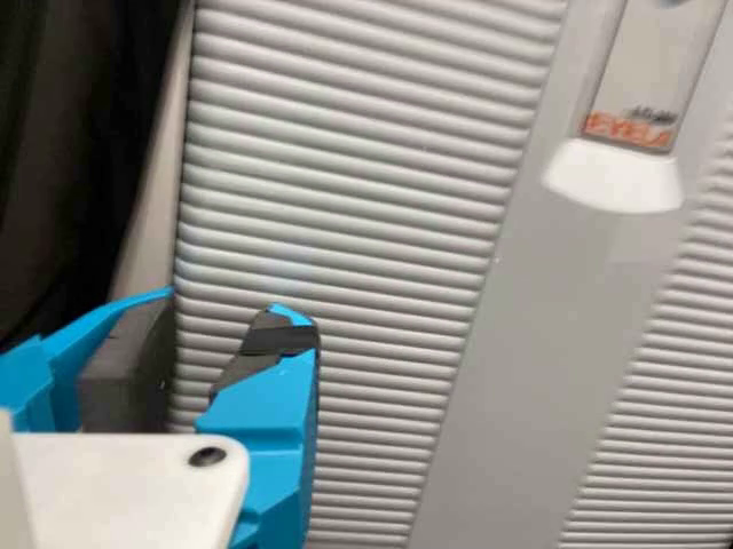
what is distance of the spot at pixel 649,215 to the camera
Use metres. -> It's 0.209 m away.
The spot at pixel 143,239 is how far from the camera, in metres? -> 0.190 m from the camera.
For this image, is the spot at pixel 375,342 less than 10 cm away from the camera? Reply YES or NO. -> NO
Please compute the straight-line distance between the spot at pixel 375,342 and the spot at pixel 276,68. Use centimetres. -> ~11.0 cm
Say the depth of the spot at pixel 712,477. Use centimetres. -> It's roughly 27.5 cm from the lens.
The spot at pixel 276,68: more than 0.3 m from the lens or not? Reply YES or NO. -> NO
